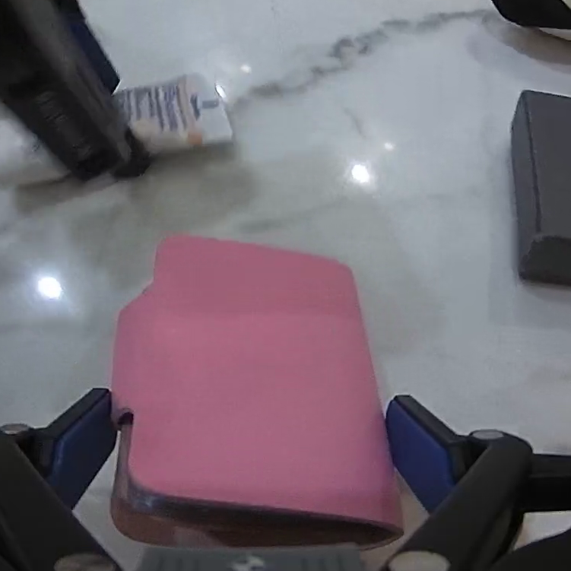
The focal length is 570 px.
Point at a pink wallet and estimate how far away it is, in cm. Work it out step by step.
Position in the image: (244, 379)
Opposite edges: (113, 376), (378, 398)
Size in the image = √((378 - 113)² + (398 - 376)²) = 266 px
Actual size ≈ 6.3 cm
Distance from the camera = focal length × actual size / size in the image = 570 × 6.3 / 266 = 13.5 cm
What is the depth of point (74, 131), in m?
0.171
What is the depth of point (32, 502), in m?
0.071
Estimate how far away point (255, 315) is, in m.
0.138
